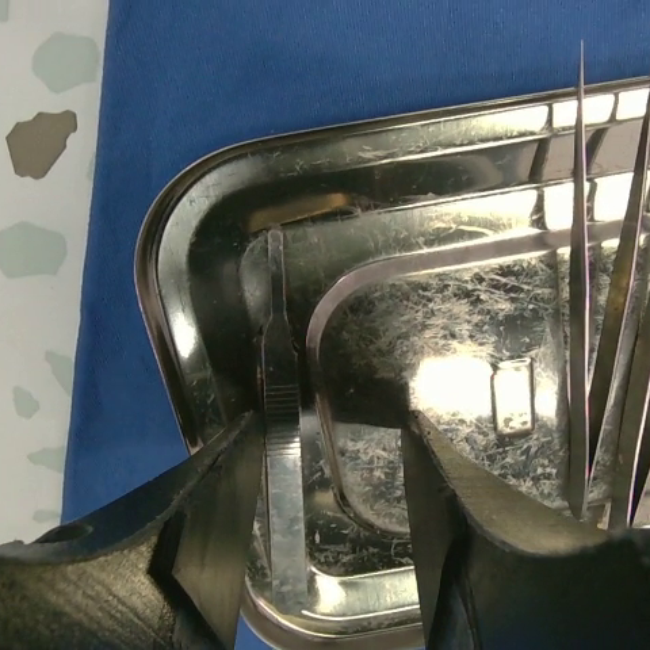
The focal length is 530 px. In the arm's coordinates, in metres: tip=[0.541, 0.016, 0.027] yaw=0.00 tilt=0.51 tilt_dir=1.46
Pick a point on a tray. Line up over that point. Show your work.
Tray: pixel (424, 220)
Where the gripper would land: (332, 409)
Error right in the picture ≈ 0.024 m
Error up in the picture ≈ 0.053 m
Picture right, in the arm's axes = (cos(yaw), sin(yaw)) = (cos(0.00), sin(0.00)) = (1.000, 0.000)
Picture up, in the arm's axes = (-sin(yaw), cos(yaw)) = (0.000, 1.000)
Move = error right × picture right + error up × picture up = 0.024 × (1.000, 0.000) + 0.053 × (0.000, 1.000) = (0.024, 0.053) m
New position = tip + move = (0.541, 0.016) + (0.024, 0.053) = (0.565, 0.069) m
Length of the move = √(0.024² + 0.053²) = 0.058 m
Lined up to begin with (within 0.02 m)? 0.058 ≥ 0.02, so no
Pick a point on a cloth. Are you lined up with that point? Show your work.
Cloth: pixel (205, 77)
Where the gripper would land: (332, 409)
Error right in the picture ≈ -0.029 m
Error up in the picture ≈ 0.086 m
Picture right, in the arm's axes = (cos(yaw), sin(yaw)) = (cos(0.00), sin(0.00)) = (1.000, 0.000)
Picture up, in the arm's axes = (-sin(yaw), cos(yaw)) = (0.000, 1.000)
Move = error right × picture right + error up × picture up = -0.029 × (1.000, 0.000) + 0.086 × (0.000, 1.000) = (-0.029, 0.086) m
New position = tip + move = (0.541, 0.016) + (-0.029, 0.086) = (0.512, 0.102) m
Length of the move = √((-0.029)² + 0.086²) = 0.091 m
Lined up (within 0.02 m)? 0.091 ≥ 0.02, so no
